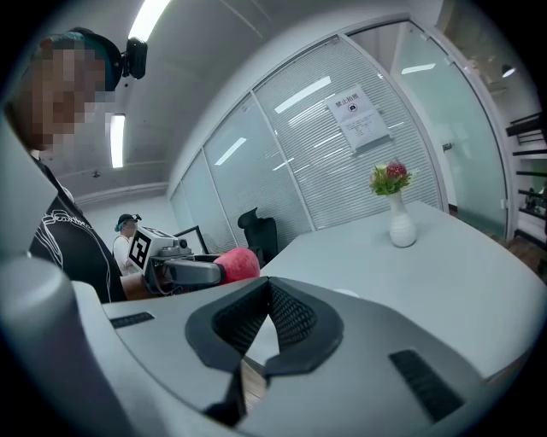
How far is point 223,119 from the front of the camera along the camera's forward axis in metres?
1.428

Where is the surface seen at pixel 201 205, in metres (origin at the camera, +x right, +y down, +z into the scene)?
(-1.281, -0.200, 2.136)

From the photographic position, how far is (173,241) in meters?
0.215

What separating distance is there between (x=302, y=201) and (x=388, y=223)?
696 millimetres

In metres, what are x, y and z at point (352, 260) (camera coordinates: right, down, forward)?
(0.325, 0.181, 0.464)

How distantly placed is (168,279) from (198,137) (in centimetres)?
243.4

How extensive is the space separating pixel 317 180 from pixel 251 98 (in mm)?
1219

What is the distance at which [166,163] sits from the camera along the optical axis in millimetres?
2812

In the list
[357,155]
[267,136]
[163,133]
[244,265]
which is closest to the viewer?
[244,265]

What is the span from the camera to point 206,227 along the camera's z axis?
2.211 meters

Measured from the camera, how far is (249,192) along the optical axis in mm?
1470

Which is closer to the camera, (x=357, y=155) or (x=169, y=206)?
(x=357, y=155)

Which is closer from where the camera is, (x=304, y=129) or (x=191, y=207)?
(x=304, y=129)

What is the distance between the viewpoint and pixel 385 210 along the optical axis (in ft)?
2.577

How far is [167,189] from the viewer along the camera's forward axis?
3059mm

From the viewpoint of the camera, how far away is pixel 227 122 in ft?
4.657

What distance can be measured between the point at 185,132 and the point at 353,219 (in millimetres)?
3151

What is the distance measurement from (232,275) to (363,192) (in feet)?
3.498

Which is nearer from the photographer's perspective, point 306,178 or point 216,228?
point 306,178

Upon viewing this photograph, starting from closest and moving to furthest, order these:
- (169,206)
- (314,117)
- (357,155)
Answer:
1. (357,155)
2. (314,117)
3. (169,206)

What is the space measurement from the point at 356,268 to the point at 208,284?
1.572 feet

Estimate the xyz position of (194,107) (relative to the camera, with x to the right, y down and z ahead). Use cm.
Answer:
(-144.6, -202.1, 173.4)

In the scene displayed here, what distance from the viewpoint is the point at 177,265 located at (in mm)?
154
